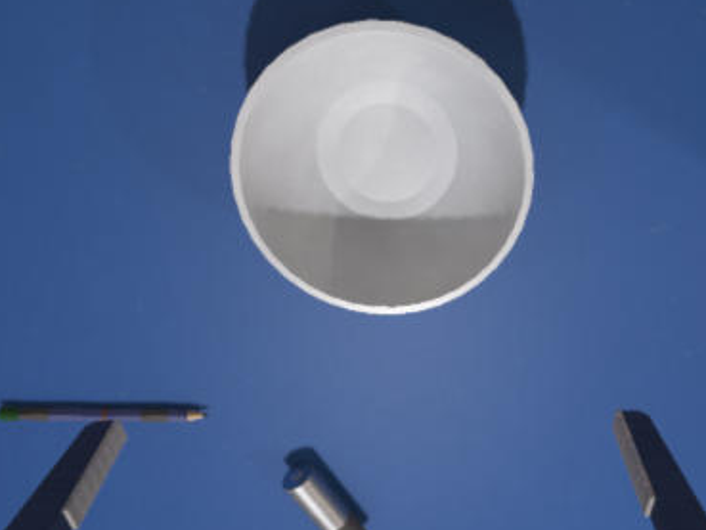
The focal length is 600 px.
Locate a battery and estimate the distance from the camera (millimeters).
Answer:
(326, 507), 352 millimeters

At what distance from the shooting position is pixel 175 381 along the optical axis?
0.338 m

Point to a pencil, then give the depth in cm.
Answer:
(96, 414), 34.4 cm

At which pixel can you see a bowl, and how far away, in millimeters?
(381, 167), 268 millimeters

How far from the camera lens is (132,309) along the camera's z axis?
31.8 cm

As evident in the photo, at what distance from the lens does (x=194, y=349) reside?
12.86 inches

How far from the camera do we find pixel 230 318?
316 millimetres

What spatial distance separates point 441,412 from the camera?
0.335 m

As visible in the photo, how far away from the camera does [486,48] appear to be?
246 mm

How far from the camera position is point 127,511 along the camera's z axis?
1.283 feet

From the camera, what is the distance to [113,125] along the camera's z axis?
0.902 feet
